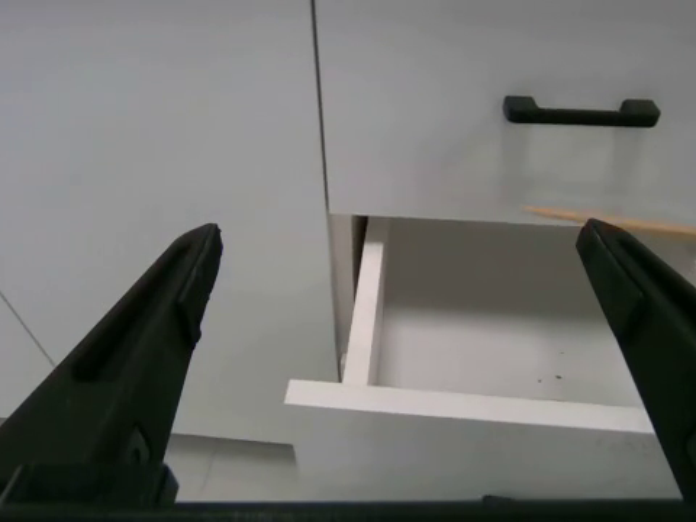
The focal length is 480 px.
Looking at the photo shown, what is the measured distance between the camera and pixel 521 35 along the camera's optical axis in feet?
0.98

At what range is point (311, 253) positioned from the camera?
437mm

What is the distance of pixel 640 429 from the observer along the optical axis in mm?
267

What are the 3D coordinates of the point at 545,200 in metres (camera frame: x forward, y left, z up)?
(0.376, -0.160, 0.049)

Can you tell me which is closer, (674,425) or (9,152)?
(674,425)

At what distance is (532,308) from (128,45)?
467 mm

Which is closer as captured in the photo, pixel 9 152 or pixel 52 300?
pixel 9 152

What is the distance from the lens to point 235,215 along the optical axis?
1.377 feet

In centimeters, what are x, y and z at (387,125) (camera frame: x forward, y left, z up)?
(35.0, -3.0, 10.0)

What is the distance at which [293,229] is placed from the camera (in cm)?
42.2

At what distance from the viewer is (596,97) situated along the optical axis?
31.9cm

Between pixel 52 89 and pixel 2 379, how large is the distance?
0.47 metres

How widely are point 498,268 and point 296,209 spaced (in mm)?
295

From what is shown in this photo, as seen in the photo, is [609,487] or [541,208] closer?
[609,487]

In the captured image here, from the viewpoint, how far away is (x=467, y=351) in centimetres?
50.4

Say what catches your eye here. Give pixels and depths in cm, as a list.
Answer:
- drawer (466, 409): 27.7 cm

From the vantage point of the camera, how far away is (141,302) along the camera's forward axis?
0.322 ft
